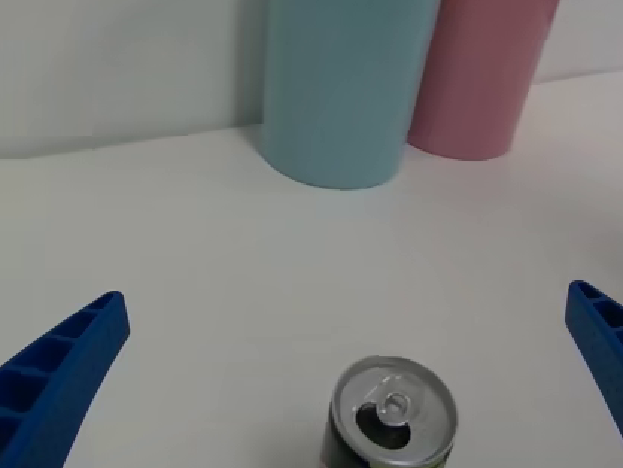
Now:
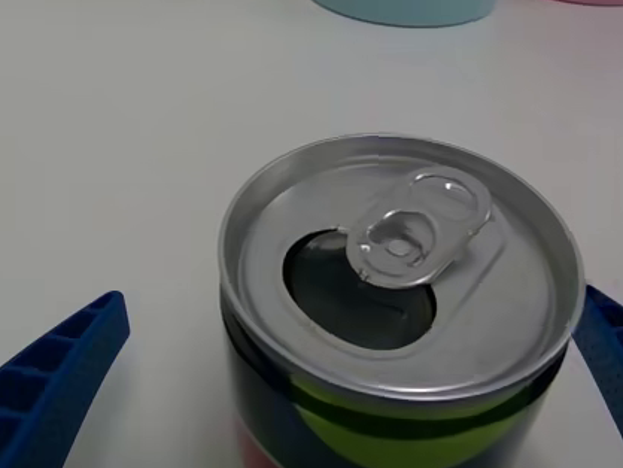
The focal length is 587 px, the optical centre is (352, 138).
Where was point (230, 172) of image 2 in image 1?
[247, 324]
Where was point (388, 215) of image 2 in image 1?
[389, 395]
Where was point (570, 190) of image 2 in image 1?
[456, 322]
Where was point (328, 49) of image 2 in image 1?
[290, 213]
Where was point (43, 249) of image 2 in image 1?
[146, 392]
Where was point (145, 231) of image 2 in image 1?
[205, 373]
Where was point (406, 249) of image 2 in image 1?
[397, 409]
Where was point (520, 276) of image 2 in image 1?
[437, 416]
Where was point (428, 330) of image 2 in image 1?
[409, 440]
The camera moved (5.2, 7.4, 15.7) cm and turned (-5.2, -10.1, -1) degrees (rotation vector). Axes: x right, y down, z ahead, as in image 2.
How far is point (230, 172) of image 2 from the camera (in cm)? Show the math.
Same point in image 1: (247, 324)
Lens distortion: small
Without the rotation = (247, 324) rotated by (5.2, 10.1, 1) degrees = (350, 263)
Shift in x = 350 − 230 = 120 px
Pixels from centre = 350 − 352 = -2 px
Depth = (focal length × move right − pixels from centre × move ahead) ÷ shift = (587 × 5.2 − (-2) × 15.7) ÷ 120 = (3052.4 − (-31.4)) ÷ 120 = 3083.8 ÷ 120 = 25.7 cm
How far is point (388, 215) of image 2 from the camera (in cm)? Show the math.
Same point in image 1: (389, 395)
Lens distortion: small
Without the rotation = (389, 395) rotated by (5.2, 10.1, 1) degrees = (488, 341)
Shift in y = 341 − 215 = 126 px
Pixels from centre = 341 − 138 = 203 px
Depth = (focal length × move down − pixels from centre × move ahead) ÷ shift = (587 × 7.4 − 203 × 15.7) ÷ 126 = (4343.8 − 3187.1) ÷ 126 = 1156.7 ÷ 126 = 9.2 cm
